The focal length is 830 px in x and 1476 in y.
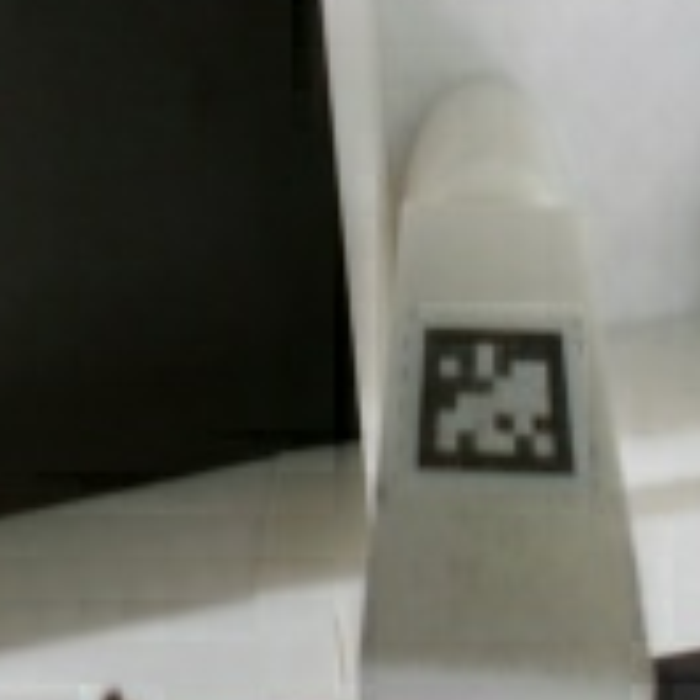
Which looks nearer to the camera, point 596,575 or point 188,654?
point 596,575

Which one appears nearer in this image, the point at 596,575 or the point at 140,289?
the point at 596,575

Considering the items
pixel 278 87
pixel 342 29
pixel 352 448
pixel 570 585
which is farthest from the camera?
pixel 352 448

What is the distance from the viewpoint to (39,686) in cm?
18.5

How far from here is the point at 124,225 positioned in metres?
0.187

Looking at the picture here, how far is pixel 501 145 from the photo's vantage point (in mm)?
155

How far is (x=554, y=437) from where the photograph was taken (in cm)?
10.6

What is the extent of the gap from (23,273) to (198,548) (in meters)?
0.051

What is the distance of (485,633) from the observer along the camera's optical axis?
89mm

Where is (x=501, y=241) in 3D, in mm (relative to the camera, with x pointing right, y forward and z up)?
(24, 134, 10)

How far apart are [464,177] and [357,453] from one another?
57mm

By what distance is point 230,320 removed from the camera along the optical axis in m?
0.192

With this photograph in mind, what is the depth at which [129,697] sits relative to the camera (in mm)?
185

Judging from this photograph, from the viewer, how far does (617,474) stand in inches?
4.00

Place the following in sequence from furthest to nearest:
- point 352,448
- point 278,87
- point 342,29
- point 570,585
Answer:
point 352,448 → point 278,87 → point 342,29 → point 570,585

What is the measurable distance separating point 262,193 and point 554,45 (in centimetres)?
6.4

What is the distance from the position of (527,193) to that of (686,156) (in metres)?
0.046

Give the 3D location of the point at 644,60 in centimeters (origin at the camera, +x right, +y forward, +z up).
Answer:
(5.9, 16.4, 3.3)

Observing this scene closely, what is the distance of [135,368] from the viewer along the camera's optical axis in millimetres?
197

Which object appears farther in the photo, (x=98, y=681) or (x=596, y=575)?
(x=98, y=681)

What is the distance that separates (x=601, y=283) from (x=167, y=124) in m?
0.095

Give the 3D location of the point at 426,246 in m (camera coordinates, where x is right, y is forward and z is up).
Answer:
(0.012, 0.134, 0.009)

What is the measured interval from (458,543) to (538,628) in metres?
0.012
